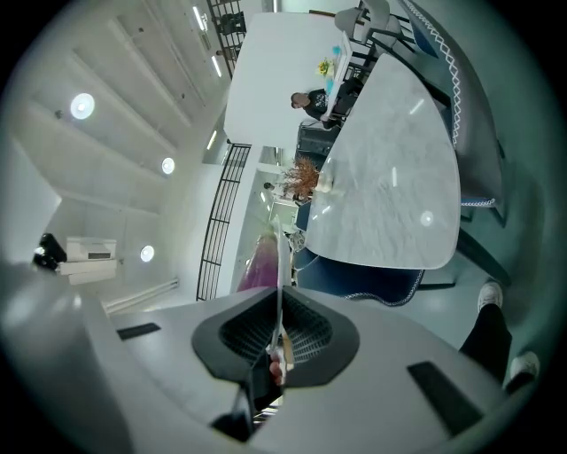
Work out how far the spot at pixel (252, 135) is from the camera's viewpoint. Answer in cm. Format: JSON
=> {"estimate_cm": 422.3}
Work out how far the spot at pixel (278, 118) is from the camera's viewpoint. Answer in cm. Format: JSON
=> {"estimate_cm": 325.5}
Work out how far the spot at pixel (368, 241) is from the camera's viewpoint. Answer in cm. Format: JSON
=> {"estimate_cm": 29.2}
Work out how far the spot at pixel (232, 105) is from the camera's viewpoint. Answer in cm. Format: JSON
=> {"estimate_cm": 295.1}
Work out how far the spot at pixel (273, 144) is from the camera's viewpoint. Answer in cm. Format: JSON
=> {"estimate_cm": 450.3}
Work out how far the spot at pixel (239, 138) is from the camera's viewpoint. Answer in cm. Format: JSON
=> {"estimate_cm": 450.5}
